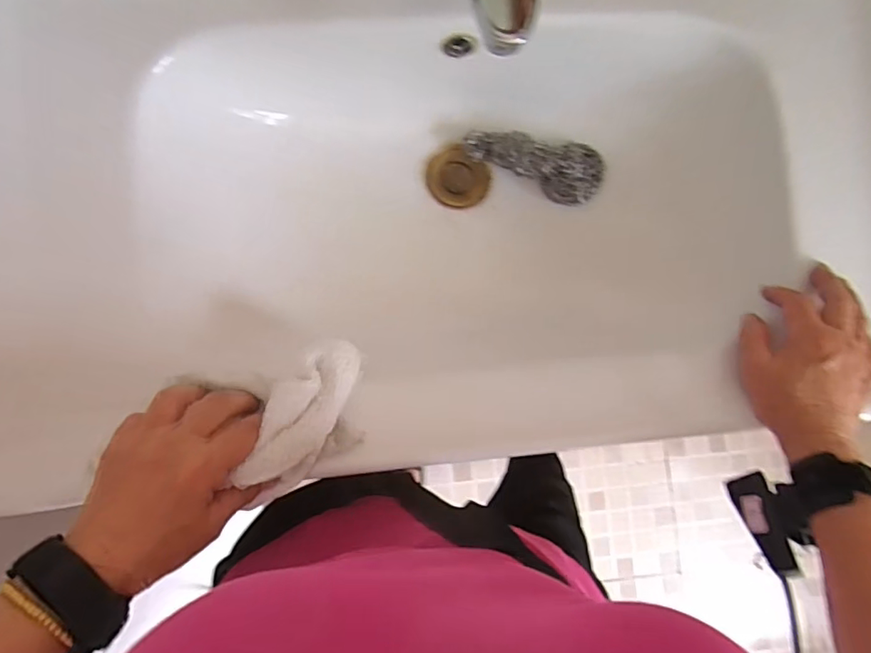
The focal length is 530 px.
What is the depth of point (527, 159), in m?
0.503
